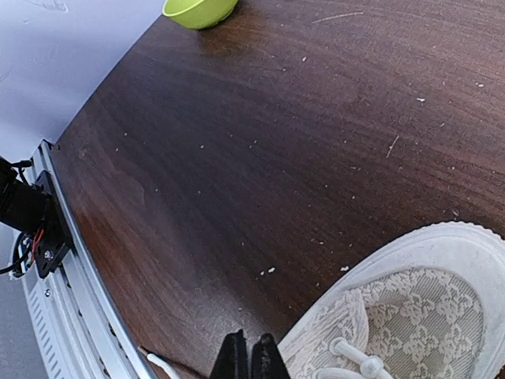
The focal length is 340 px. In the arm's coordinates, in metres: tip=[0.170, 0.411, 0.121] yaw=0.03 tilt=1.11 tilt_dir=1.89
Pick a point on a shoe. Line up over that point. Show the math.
Shoe: pixel (416, 328)
Going straight down, the gripper lands at: (317, 353)
Error right in the picture ≈ 0.044 m
Error up in the picture ≈ 0.006 m
Picture right, in the arm's axes = (cos(yaw), sin(yaw)) = (cos(0.03), sin(0.03)) = (1.000, 0.030)
Picture up, in the arm's axes = (-sin(yaw), cos(yaw)) = (-0.030, 1.000)
Move = error right × picture right + error up × picture up = 0.044 × (1.000, 0.030) + 0.006 × (-0.030, 1.000) = (0.044, 0.007) m
Goal = tip + move = (0.170, 0.411) + (0.044, 0.007) = (0.214, 0.418) m
Distance to move = √(0.044² + 0.007²) = 0.045 m
Lined up before moving (within 0.02 m)? 0.045 ≥ 0.02, so no
